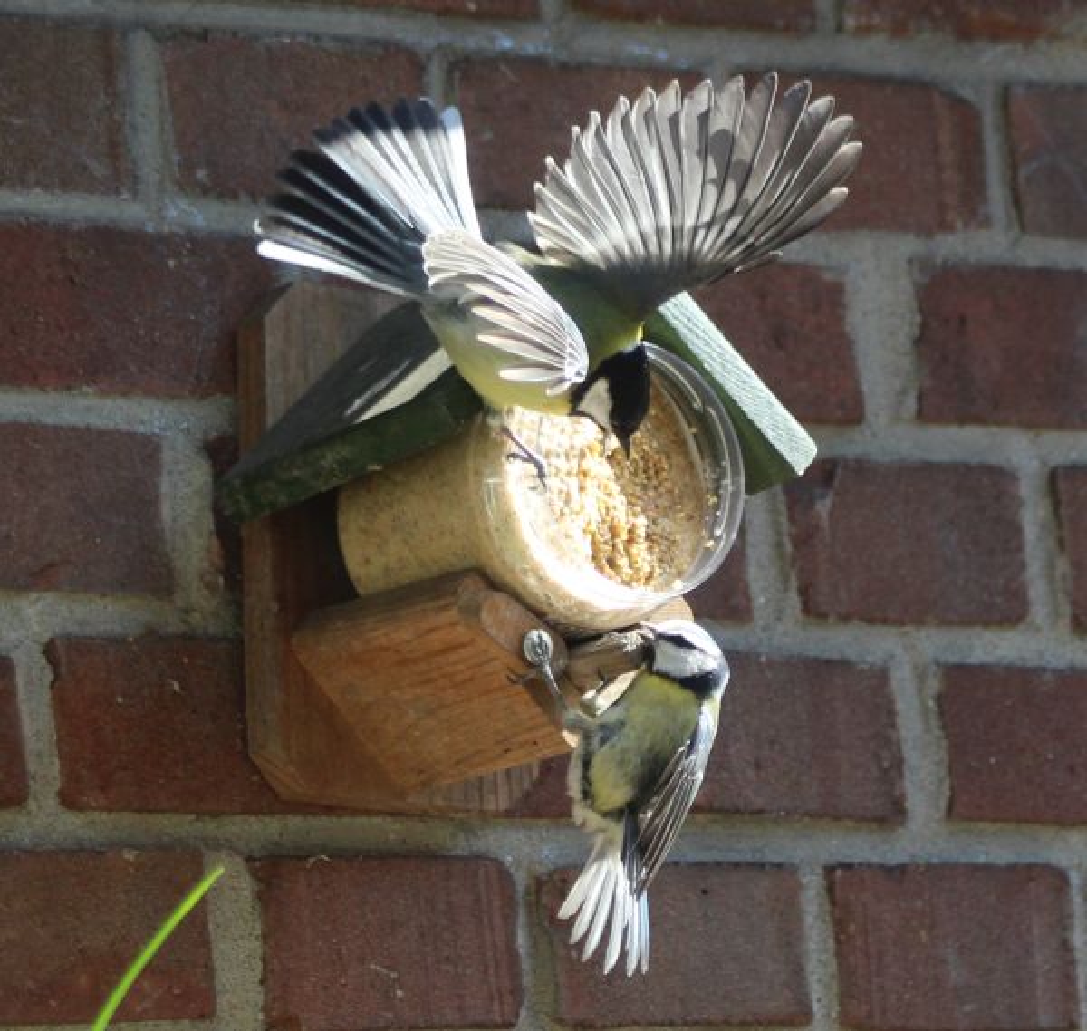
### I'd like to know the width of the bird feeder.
0.5 feet

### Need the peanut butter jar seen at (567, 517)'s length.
0.4 feet

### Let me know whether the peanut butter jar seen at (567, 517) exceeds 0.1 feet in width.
yes

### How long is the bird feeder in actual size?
0.7 feet

